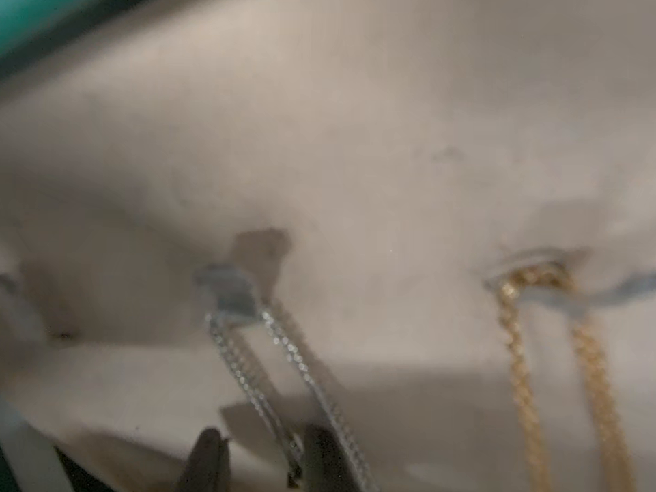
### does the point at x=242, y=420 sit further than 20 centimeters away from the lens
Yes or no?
No.

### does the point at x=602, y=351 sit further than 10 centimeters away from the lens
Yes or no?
No.

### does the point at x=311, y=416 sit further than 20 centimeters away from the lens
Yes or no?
No.

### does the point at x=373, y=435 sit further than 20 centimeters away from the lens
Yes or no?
No.

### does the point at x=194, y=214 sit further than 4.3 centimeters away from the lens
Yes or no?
Yes.

